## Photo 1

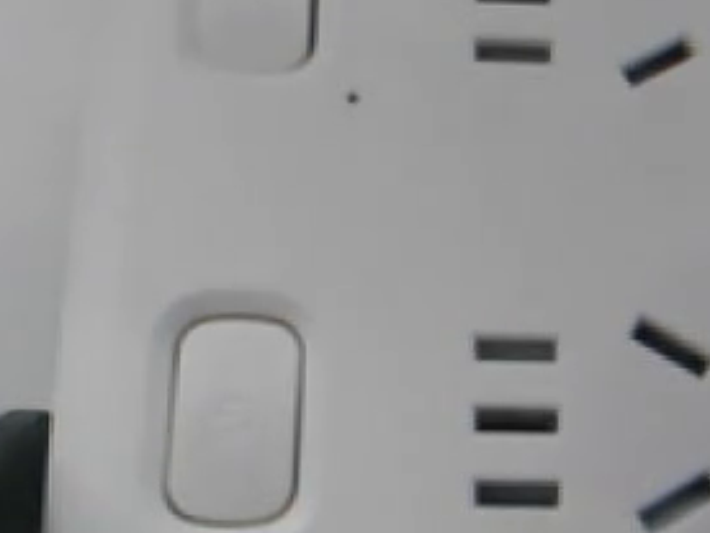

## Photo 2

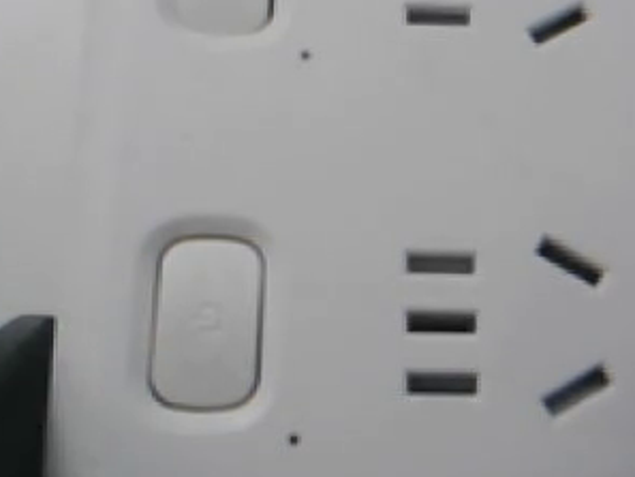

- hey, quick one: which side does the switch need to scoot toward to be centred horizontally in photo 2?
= right
